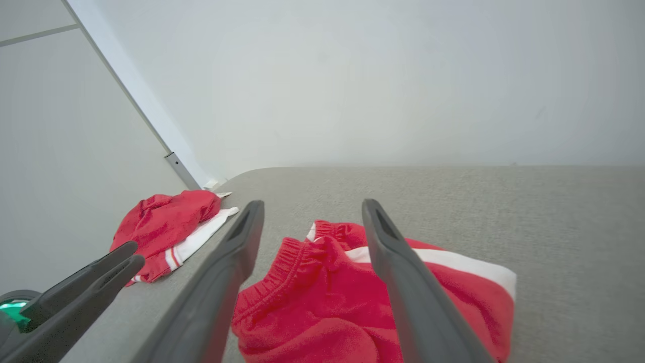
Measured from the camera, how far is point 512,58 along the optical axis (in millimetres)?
317

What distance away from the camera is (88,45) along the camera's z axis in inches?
31.08

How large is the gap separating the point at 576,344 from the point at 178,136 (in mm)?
1179

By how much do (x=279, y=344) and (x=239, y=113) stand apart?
684 millimetres

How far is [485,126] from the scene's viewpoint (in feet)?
1.26

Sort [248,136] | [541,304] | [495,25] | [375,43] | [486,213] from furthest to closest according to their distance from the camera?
[248,136], [375,43], [495,25], [486,213], [541,304]

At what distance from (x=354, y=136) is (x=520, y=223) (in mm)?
375

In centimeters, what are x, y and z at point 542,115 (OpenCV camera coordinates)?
(31.2, -9.3, 33.3)

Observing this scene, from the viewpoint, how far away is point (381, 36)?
393 millimetres

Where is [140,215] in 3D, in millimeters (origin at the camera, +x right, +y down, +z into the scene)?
(-295, 56, 400)

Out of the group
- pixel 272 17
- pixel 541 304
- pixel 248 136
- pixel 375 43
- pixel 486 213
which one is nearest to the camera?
pixel 541 304

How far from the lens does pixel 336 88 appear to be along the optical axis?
49.5cm

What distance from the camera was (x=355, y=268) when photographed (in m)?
0.17

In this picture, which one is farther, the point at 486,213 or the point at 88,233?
the point at 88,233

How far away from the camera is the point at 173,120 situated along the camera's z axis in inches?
38.56

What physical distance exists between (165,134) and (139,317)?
869mm

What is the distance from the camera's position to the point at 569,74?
0.29 metres

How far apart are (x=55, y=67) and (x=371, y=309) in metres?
1.12

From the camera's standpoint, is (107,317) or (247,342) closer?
(247,342)

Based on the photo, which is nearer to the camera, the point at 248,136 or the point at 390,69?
the point at 390,69

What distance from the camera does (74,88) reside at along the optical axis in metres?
0.76

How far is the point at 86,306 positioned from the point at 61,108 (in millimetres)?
944

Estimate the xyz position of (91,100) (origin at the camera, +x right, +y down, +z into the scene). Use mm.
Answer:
(-764, -274, 794)
